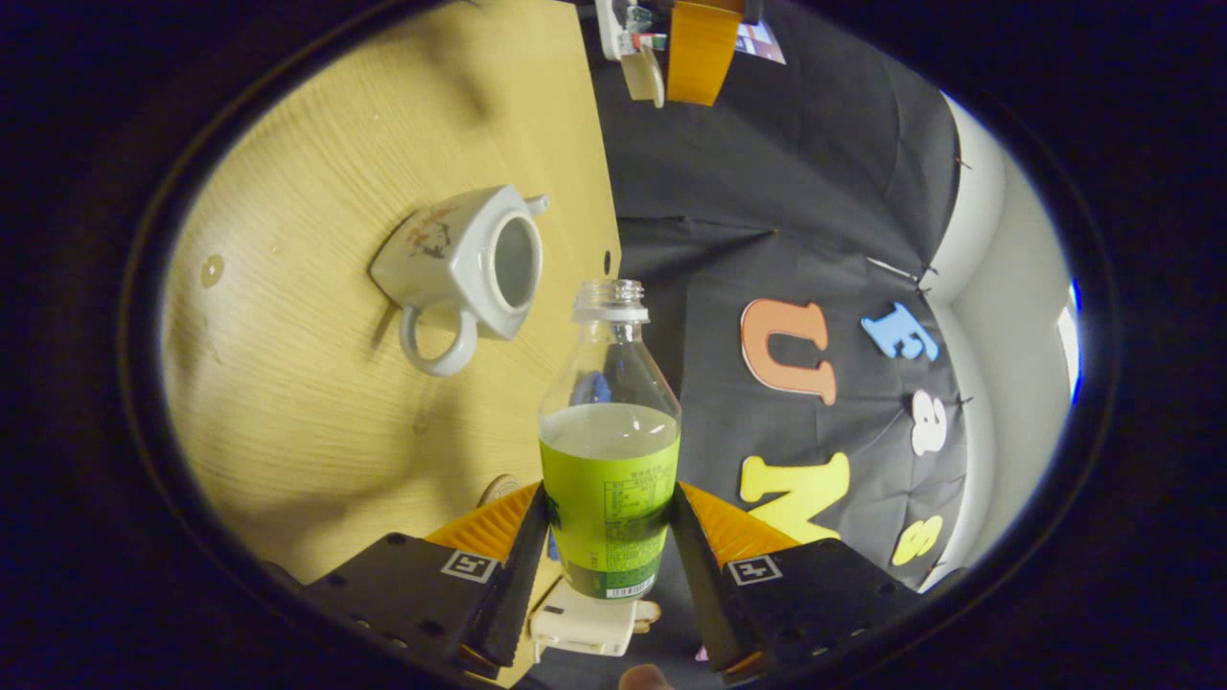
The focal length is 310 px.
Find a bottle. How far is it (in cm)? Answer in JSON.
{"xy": [611, 410], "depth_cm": 10.3}
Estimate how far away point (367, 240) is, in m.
0.089
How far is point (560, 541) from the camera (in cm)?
11.7
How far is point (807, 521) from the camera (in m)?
0.504
